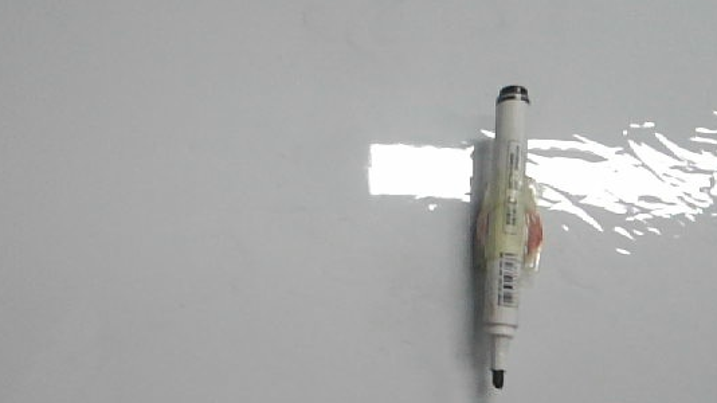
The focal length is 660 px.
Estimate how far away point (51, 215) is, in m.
0.312
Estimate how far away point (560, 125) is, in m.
0.336
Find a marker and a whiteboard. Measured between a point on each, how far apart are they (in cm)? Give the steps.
Marker: at (508, 222), depth ≈ 29.4 cm
Whiteboard: at (183, 206), depth ≈ 31.6 cm
Difference across the image ≈ 14.9 cm
Depth difference = 31.6 - 29.4 = 2.2 cm
Total distance = √(difference across the image² + depth difference²) = √(14.9² + 2.2²) = 15.1 cm
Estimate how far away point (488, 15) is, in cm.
35.2
